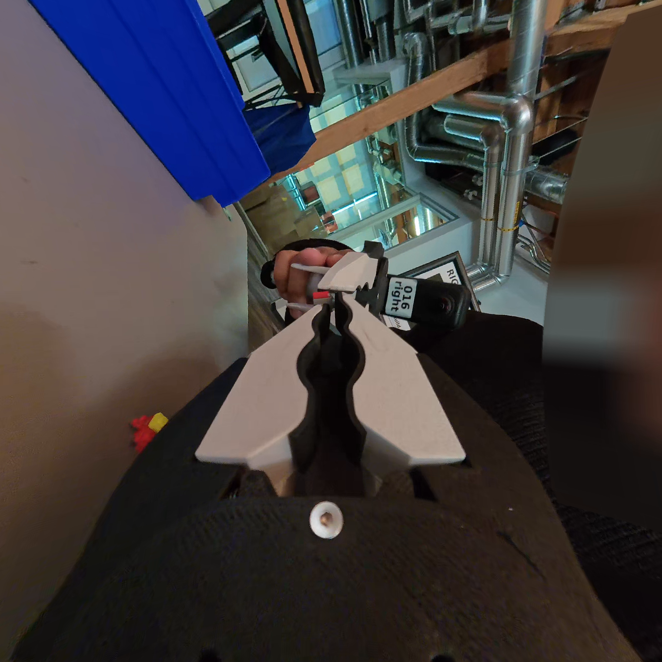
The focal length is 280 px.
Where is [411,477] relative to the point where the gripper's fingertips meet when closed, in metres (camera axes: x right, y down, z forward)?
(0.018, 0.047, -0.090)

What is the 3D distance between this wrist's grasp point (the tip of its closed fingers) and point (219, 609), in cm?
12.6

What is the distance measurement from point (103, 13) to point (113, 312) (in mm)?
238

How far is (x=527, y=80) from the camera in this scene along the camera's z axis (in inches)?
81.67

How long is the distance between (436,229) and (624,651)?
11.626 ft

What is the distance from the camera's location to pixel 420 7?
300.6 centimetres

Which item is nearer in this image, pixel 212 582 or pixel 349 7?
pixel 212 582

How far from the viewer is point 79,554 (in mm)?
98

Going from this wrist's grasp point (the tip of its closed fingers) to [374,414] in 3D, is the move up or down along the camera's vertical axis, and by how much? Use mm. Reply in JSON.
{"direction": "down", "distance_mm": 37}

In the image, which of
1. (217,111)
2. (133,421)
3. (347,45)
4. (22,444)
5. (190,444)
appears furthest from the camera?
(347,45)

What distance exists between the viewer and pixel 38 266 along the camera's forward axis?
0.126 meters

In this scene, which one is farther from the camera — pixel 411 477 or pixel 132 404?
pixel 132 404

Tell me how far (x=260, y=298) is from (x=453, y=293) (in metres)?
2.029

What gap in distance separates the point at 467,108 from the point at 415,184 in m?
1.832

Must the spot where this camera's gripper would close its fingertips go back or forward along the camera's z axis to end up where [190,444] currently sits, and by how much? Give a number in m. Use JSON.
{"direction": "back", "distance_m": 0.085}

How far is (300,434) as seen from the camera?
70mm

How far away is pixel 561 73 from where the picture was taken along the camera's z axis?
2375 mm

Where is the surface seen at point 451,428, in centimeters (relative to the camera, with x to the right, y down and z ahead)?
(3.1, 2.5, 7.1)

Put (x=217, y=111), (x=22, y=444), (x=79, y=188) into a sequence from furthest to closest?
(x=217, y=111) → (x=79, y=188) → (x=22, y=444)

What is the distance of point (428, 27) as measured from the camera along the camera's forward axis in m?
2.972

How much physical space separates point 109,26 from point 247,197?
13.725ft

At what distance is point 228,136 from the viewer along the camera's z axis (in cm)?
28.9

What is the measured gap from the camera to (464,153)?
3070 millimetres

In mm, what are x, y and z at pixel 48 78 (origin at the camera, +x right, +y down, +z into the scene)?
(-188, -168, 185)

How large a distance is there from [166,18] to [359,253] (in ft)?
0.787

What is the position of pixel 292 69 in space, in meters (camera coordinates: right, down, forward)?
(-0.180, -1.236, 1.314)

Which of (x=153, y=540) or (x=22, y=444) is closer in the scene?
(x=153, y=540)
